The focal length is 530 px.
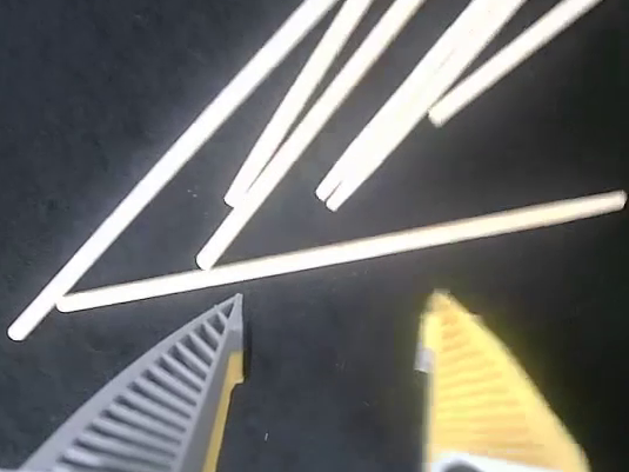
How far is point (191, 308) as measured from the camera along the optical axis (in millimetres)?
191

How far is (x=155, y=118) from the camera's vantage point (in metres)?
0.183

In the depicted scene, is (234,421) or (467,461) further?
(234,421)

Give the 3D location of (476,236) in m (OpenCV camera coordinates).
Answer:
(0.054, 0.000, 0.180)

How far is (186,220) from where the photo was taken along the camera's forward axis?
187mm

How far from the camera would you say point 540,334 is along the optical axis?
184 millimetres

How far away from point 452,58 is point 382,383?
112 millimetres

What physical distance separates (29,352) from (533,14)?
210 millimetres

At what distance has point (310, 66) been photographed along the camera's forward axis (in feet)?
0.568

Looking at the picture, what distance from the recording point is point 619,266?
178 millimetres

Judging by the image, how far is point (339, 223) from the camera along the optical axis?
7.19 inches

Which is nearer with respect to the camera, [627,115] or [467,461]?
[467,461]

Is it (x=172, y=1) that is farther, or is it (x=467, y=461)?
(x=172, y=1)

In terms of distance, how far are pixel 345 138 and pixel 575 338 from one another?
0.337ft

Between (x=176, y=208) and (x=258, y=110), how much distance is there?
0.146ft

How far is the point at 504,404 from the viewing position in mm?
93

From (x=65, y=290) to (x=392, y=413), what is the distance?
0.415 feet

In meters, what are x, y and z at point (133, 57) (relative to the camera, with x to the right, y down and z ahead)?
(-0.061, -0.061, 0.180)

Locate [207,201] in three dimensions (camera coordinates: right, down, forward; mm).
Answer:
(-37, -12, 185)

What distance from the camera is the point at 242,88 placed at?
0.583 feet

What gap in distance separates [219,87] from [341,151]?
47mm
